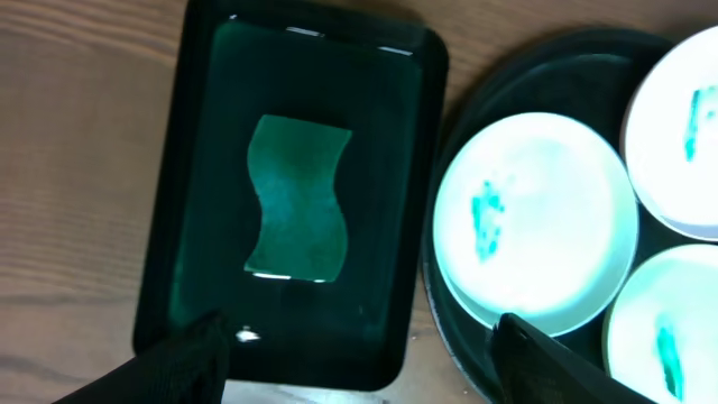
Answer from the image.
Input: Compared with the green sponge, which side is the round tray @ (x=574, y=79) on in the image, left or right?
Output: right
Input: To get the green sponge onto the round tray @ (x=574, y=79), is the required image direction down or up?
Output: up
